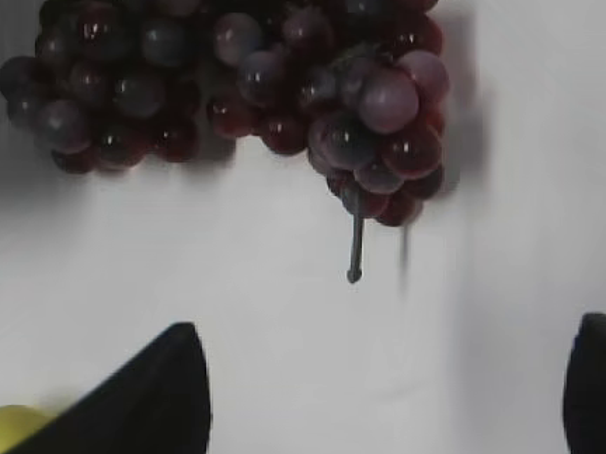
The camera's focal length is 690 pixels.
The span of the grape at <233, 56> from edge to edge is 1.7 centimetres.
The grape at <233, 56> lies at roughly 22.9 centimetres from the camera.
